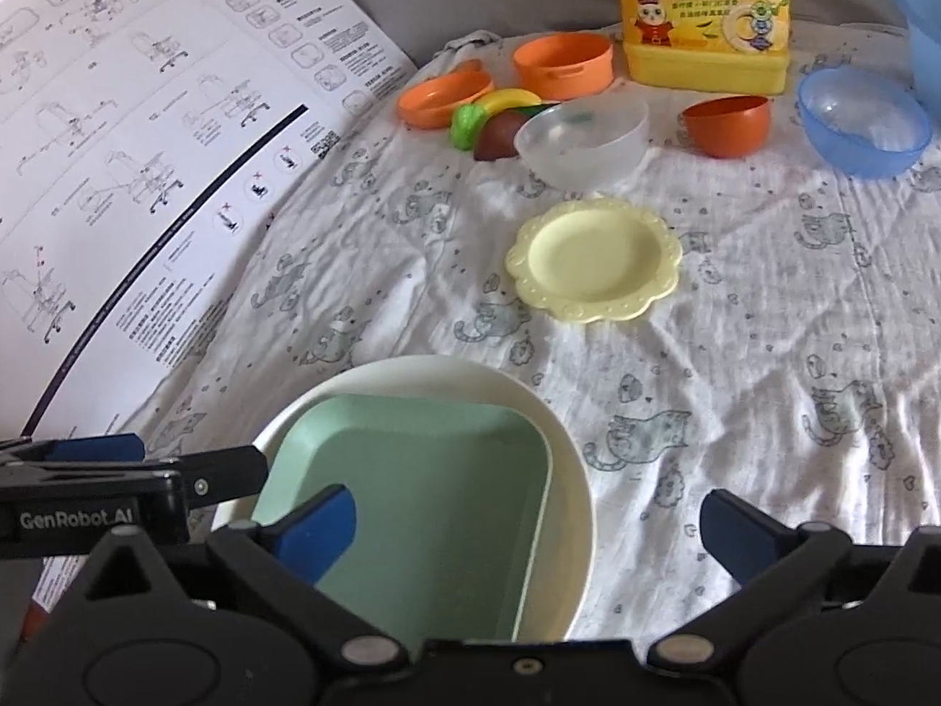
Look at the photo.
1. Hey, how wide's the small yellow scalloped plate at pixel column 596, row 259? Tell me briefly.
10.2 centimeters or so.
2. The brown-orange bowl at pixel column 726, row 126 and the square mint-green plate at pixel column 427, row 508: which is further from the camera? Tell me briefly.
The brown-orange bowl is more distant.
3. Now determine: the round white plate at pixel column 571, row 465 or the small yellow scalloped plate at pixel column 596, row 259, which is farther from the camera? Tell me briefly.
The small yellow scalloped plate is deeper.
4. Please report the distance between the lens and the printed instruction sheet at pixel column 109, row 177. Tell me briefly.
The printed instruction sheet at pixel column 109, row 177 sits about 36.3 centimeters away.
5. The small blue bowl at pixel column 863, row 119 is how far from the camera? Tell me briefly.
Maybe 34.3 centimeters.
